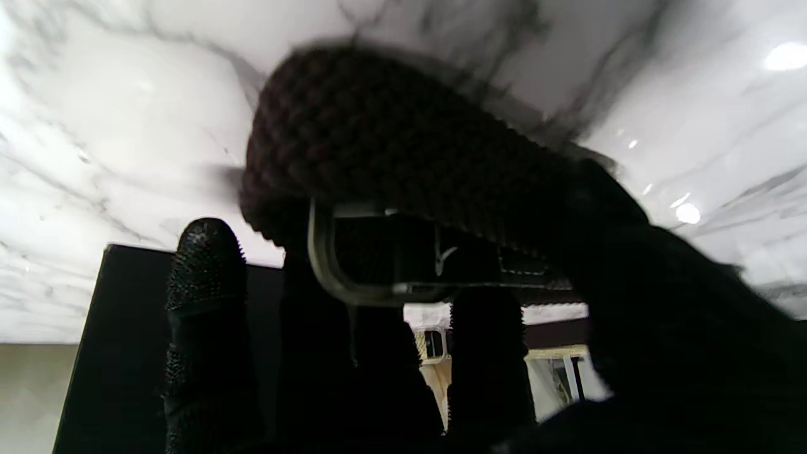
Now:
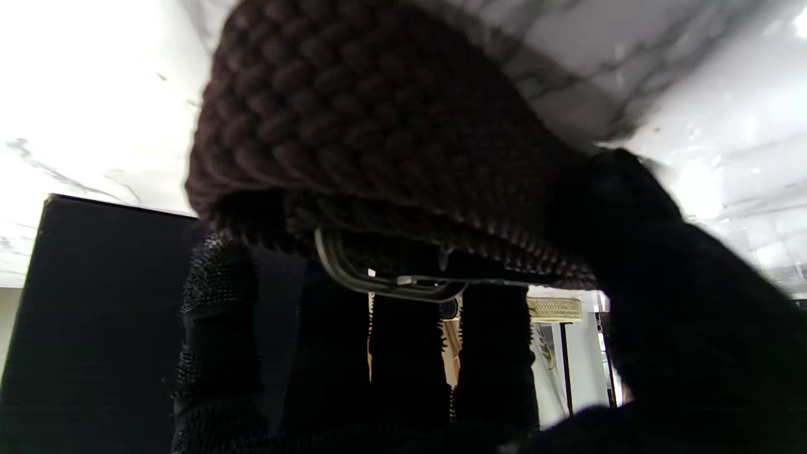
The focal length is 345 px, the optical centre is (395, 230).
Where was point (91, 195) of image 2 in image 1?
[144, 243]
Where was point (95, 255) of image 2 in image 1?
[144, 295]
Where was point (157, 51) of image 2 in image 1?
[230, 130]
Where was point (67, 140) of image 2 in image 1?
[140, 198]
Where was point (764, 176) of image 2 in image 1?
[706, 194]
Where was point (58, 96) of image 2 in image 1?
[146, 165]
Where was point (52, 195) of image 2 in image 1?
[110, 245]
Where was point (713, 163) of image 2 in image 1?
[659, 187]
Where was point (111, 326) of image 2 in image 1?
[157, 358]
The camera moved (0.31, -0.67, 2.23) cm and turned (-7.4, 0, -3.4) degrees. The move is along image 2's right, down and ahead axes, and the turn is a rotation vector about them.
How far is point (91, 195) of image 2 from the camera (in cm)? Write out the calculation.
In image 1: (144, 243)
Lens distortion: small
With the camera's turn undone = (144, 243) rotated by (7.4, 0, 3.4) degrees = (143, 183)
Shift in x = 143 − 91 = 52 px
Pixels from centre = 143 − 395 = -252 px
Depth = (focal length × move right − pixels from centre × move ahead) / shift = (345 × 0.31 − (-252) × 2.23) / 52 = (106.95 − (-561.96)) / 52 = 668.91 / 52 = 12.9 cm
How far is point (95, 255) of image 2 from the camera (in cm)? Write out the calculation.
In image 1: (144, 295)
Lens distortion: small
With the camera's turn undone = (144, 295) rotated by (7.4, 0, 3.4) degrees = (145, 235)
Shift in x = 145 − 95 = 50 px
Pixels from centre = 145 − 395 = -250 px
Depth = (focal length × move right − pixels from centre × move ahead) / shift = (345 × 0.31 − (-250) × 2.23) / 50 = (106.95 − (-557.5)) / 50 = 664.45 / 50 = 13.3 cm
